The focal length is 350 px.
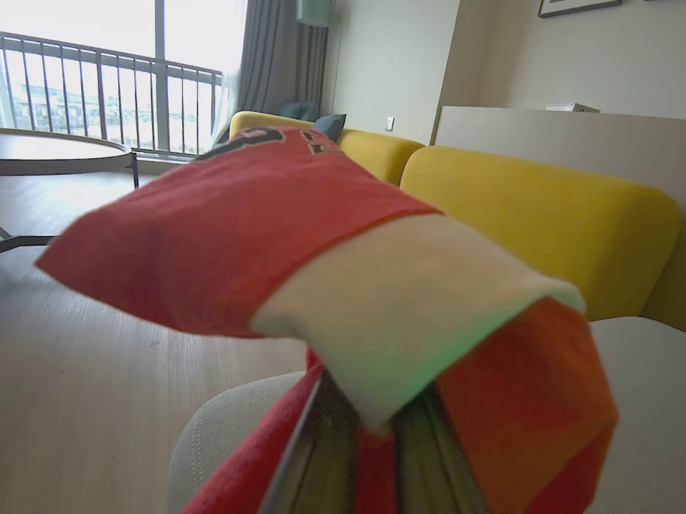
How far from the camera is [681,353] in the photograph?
587 mm

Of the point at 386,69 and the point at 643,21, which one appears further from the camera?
the point at 386,69

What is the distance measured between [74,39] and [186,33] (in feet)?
2.574

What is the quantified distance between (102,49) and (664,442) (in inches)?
145.91

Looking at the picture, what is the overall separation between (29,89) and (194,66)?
116.7cm

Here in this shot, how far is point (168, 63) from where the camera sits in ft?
9.757

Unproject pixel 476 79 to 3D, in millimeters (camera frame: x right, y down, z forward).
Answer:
(787, -1045, 1992)

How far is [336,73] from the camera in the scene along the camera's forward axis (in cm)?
309.7

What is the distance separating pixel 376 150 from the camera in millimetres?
1867

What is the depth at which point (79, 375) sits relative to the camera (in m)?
0.899

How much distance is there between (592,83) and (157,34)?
311.5cm

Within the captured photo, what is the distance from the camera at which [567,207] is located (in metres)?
0.905

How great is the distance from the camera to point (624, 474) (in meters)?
0.331

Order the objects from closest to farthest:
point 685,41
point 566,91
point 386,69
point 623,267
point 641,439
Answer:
point 641,439, point 623,267, point 685,41, point 566,91, point 386,69

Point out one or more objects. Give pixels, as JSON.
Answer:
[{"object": "red jersey", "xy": [239, 236]}]

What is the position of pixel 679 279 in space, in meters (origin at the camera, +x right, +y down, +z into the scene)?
(0.905, 0.061, 0.855)

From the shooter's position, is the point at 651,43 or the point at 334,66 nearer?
the point at 651,43

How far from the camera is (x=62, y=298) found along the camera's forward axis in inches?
46.92
